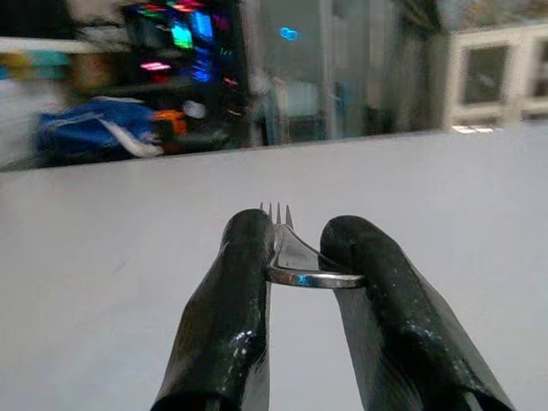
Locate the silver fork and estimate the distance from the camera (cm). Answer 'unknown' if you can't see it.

(287,257), 9.3 cm

